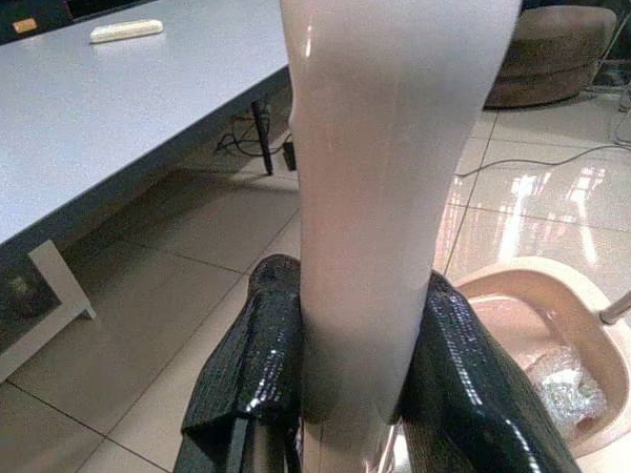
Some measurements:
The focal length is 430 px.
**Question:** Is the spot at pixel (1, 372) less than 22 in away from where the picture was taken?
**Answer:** No.

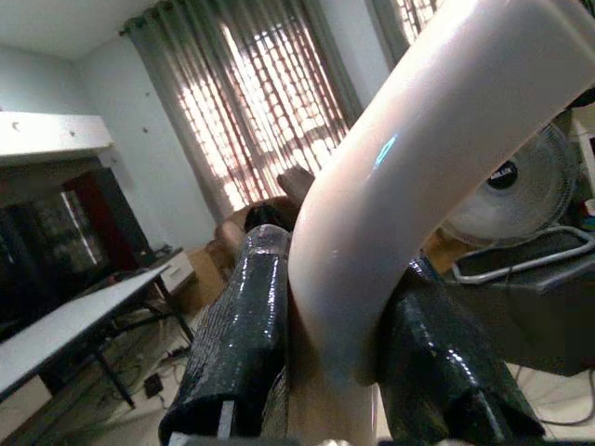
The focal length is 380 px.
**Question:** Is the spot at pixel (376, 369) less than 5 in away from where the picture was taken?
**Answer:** Yes.

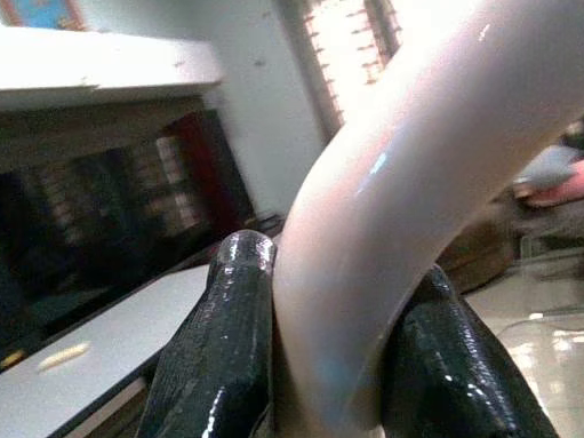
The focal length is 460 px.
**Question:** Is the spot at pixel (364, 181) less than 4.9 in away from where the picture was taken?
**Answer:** Yes.

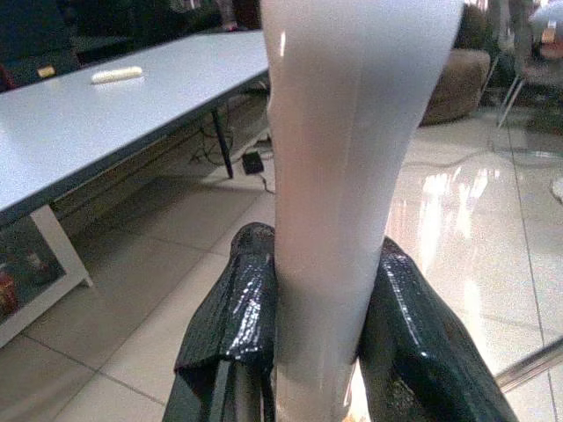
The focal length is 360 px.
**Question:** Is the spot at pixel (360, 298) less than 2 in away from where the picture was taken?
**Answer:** No.

